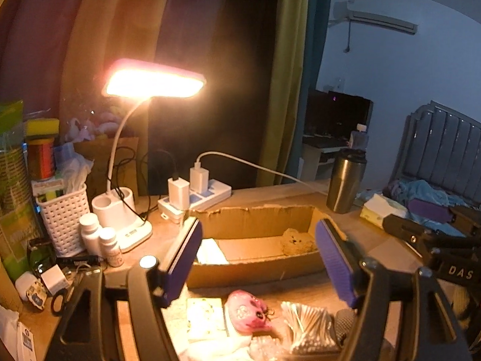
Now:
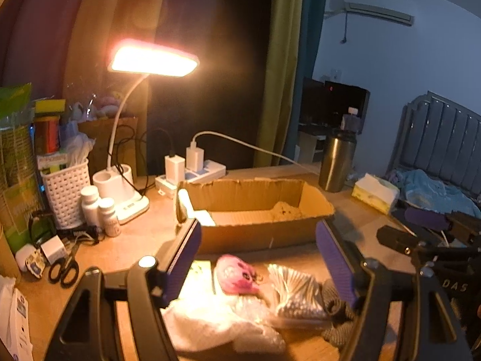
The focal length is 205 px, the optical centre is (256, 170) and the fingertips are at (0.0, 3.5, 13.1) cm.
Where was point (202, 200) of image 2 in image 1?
[209, 228]
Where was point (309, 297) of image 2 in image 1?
[323, 332]
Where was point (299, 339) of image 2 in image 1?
out of view
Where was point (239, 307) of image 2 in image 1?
[254, 348]
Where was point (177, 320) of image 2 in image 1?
out of view
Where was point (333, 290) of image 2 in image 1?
[345, 324]
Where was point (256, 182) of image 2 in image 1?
[265, 209]
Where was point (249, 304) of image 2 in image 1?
[264, 344]
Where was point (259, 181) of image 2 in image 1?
[269, 208]
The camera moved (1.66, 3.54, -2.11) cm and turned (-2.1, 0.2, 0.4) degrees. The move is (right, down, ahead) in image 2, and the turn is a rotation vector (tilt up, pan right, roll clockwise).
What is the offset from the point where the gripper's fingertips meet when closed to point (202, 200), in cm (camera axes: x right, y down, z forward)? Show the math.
In image 1: (209, 228)
Lens distortion: too large to triangulate
Estimated depth ≈ 37.5 cm
Right of the camera ≈ -10.3 cm
Down from the camera ≈ 5.7 cm
Offset = (right, down, depth) - fingertips = (-10.3, 5.7, 37.5) - (0.0, 3.5, 13.1) = (-10.3, 2.2, 24.4) cm
Would closing now pinch that exact spot? no
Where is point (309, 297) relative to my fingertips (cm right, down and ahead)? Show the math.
In image 1: (323, 332)
Lens distortion: too large to triangulate
Estimated depth ≈ 21.1 cm
Right of the camera ≈ 6.5 cm
Down from the camera ≈ 15.7 cm
Offset = (right, down, depth) - fingertips = (6.5, 15.7, 21.1) - (0.0, 3.5, 13.1) = (6.5, 12.2, 8.0) cm
Would closing now pinch that exact spot? no
